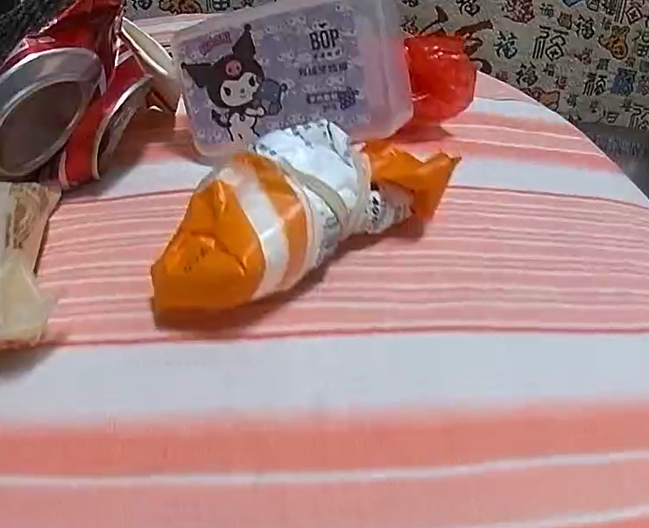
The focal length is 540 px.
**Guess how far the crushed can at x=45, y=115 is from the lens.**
around 188 mm

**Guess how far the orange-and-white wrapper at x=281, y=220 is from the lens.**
around 156 mm

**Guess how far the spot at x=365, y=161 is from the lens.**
around 190 mm

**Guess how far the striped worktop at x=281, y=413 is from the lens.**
around 138 mm

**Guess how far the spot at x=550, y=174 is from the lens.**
around 248 mm

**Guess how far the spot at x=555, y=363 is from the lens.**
around 156 mm

